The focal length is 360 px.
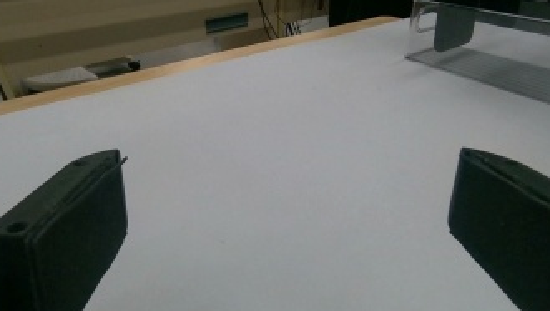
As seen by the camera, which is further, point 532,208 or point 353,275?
point 353,275

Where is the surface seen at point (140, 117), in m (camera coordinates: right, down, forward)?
(-0.130, -0.037, 0.338)

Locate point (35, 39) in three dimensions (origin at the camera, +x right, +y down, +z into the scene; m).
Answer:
(-0.831, -0.404, 1.175)

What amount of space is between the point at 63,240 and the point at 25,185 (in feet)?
0.773

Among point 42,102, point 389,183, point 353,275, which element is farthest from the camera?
point 42,102

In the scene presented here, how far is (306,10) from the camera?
1776 millimetres

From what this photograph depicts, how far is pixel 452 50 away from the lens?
0.418m

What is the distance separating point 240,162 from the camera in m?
0.278

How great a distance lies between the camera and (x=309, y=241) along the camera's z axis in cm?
21.3

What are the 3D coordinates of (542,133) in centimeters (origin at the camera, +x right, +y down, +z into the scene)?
(22.1, -1.8, 31.4)

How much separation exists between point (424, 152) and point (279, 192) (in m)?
0.124

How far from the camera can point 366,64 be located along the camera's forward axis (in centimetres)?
45.3

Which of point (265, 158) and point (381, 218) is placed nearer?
point (381, 218)

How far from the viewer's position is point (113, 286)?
18.4cm

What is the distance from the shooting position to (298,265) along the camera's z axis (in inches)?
7.81

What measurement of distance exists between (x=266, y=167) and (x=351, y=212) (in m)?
0.073

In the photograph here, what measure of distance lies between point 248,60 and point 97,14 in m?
1.069

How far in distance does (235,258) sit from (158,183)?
0.296 feet

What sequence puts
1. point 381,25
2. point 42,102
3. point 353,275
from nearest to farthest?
1. point 353,275
2. point 42,102
3. point 381,25

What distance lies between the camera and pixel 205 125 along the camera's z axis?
0.326m

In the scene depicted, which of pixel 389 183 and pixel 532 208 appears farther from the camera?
pixel 389 183

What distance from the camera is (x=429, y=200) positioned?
0.243 m

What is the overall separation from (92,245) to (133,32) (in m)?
1.469
